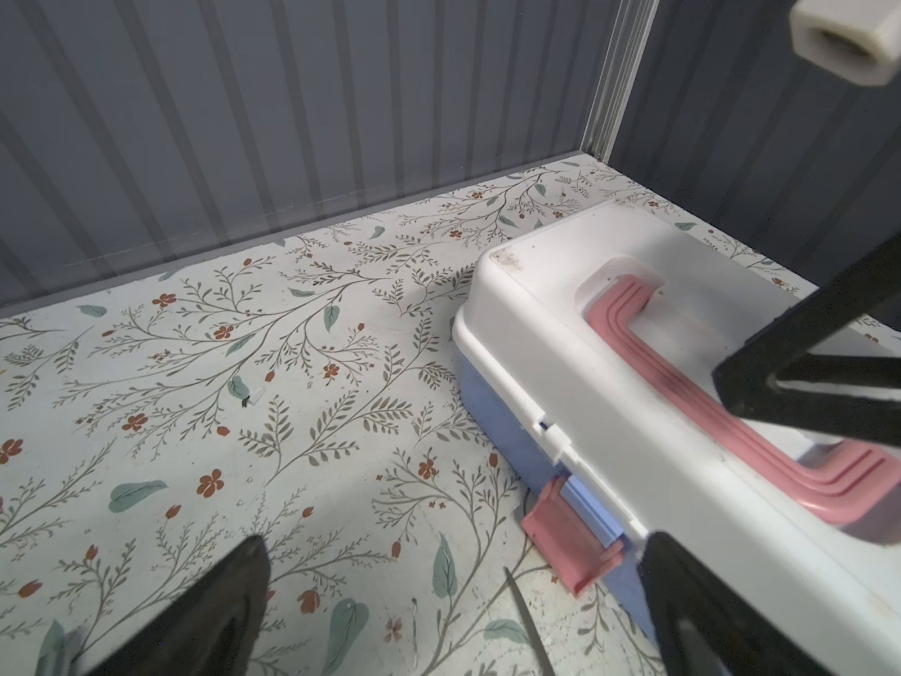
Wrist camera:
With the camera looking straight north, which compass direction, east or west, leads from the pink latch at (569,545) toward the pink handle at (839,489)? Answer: East
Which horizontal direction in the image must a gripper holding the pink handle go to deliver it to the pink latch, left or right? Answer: Left
